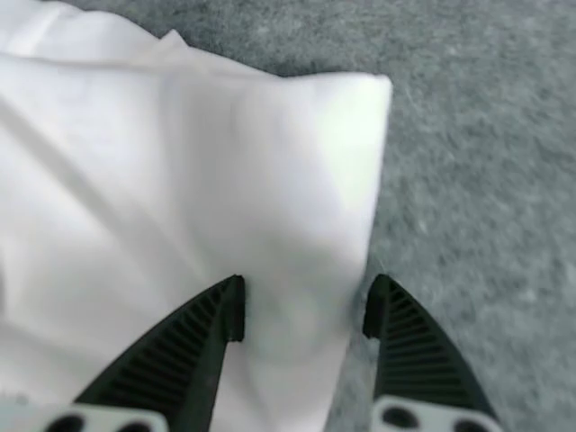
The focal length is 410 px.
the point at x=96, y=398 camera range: 8.0 centimetres
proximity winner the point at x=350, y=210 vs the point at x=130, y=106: the point at x=350, y=210
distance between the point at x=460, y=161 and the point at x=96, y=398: 13.5 centimetres
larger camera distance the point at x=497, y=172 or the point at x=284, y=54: the point at x=284, y=54
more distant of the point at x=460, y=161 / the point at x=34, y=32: the point at x=34, y=32
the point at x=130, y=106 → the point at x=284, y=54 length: 6.7 centimetres
